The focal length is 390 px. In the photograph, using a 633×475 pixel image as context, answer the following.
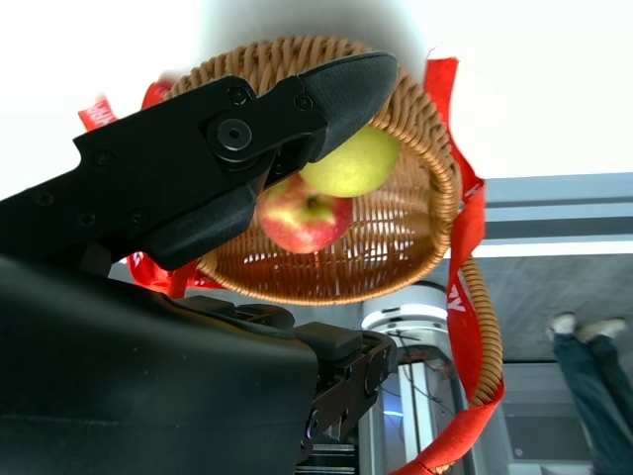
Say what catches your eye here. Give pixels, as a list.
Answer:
- basket [435, 158]
- apple [301, 215]

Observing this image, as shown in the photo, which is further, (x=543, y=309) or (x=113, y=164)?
(x=543, y=309)

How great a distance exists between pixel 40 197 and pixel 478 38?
9.45 inches

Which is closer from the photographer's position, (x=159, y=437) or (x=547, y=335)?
(x=159, y=437)

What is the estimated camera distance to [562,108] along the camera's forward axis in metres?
0.260

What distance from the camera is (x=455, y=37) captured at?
226 mm

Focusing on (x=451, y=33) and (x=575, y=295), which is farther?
(x=575, y=295)

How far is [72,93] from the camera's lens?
0.263 m

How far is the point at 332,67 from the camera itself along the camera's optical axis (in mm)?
97

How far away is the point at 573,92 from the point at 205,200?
0.270 m

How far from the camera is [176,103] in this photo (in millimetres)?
80

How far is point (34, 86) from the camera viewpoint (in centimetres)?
25.9

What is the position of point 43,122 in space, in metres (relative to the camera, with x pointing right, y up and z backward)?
(-0.202, 0.086, -0.282)

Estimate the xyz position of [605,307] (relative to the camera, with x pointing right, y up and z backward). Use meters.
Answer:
(1.210, -0.282, -1.628)

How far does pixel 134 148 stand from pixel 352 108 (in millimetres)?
53

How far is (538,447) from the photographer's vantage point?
1988 mm

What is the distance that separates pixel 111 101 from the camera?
26.7cm

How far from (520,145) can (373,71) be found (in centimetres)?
22.6
